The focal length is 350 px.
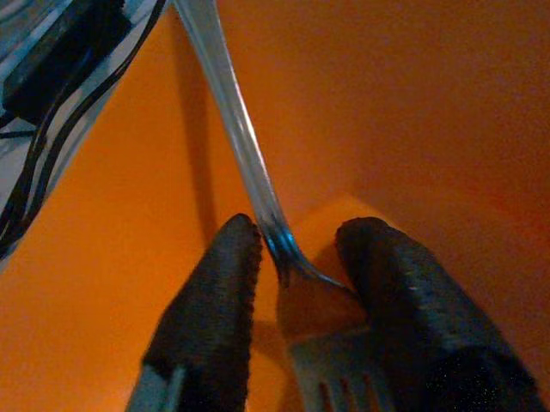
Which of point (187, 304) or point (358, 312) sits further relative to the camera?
point (358, 312)

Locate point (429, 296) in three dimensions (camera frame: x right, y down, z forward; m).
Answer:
(0.027, 0.015, 0.062)

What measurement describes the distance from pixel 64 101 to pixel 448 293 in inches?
13.47

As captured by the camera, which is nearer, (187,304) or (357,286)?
(187,304)

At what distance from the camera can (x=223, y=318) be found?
6.3 centimetres

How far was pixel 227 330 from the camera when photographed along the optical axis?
0.200 ft

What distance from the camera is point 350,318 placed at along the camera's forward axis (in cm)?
8.6

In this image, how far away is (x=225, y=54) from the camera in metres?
0.09

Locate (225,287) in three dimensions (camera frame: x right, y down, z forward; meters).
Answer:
(-0.010, 0.015, 0.068)

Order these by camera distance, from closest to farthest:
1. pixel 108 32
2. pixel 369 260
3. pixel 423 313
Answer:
pixel 423 313 → pixel 369 260 → pixel 108 32

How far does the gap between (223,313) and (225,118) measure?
5.6 cm

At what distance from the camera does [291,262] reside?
10.1 centimetres

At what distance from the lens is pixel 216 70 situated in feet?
0.31

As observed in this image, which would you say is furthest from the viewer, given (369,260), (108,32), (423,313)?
(108,32)

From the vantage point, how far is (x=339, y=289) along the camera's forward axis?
9.3cm

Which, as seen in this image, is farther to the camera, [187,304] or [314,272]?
[314,272]

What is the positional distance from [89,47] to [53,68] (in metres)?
0.04

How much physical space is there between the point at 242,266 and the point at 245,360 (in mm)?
19

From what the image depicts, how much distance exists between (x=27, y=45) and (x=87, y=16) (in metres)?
0.08

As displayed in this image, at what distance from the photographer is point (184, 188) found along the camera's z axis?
5.14 inches

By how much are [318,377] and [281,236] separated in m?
0.04

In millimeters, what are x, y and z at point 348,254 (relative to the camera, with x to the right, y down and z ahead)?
(20, 12, 97)

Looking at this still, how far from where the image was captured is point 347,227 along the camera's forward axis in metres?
0.10
